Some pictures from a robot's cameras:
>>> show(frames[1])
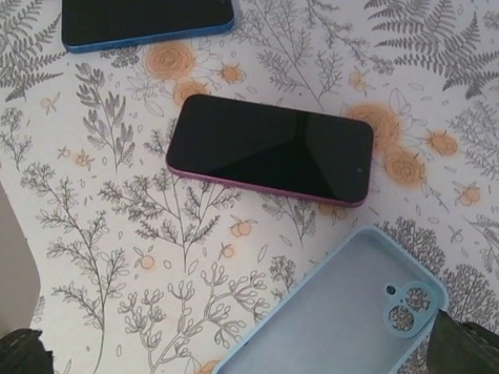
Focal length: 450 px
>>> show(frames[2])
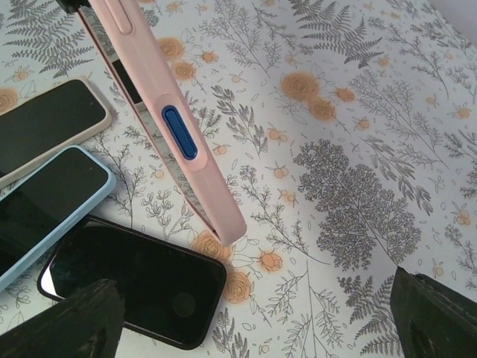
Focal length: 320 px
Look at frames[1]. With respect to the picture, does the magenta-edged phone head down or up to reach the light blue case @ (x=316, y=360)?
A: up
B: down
B
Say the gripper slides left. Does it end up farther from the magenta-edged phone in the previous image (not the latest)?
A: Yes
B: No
A
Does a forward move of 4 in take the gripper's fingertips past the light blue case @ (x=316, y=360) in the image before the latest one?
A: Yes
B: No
B
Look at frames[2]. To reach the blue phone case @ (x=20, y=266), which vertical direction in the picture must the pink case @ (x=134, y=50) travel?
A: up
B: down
B
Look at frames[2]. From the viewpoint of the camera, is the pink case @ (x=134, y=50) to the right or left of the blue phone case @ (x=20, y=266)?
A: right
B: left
A
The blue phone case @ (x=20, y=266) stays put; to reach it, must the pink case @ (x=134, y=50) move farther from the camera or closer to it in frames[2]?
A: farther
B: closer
A
